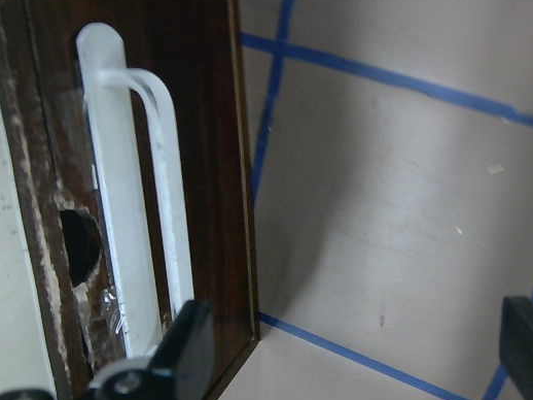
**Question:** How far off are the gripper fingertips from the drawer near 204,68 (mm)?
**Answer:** The separation between the fingertips and the drawer near 204,68 measures 224 mm.

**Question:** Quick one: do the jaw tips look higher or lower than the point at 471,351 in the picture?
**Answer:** The jaw tips are higher in the picture.

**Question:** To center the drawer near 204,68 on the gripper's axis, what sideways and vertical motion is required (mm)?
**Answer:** The alignment correction needed for the drawer near 204,68 in the tool frame is 94 mm to the left and 84 mm up.

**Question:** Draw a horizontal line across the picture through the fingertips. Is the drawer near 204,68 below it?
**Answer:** No.

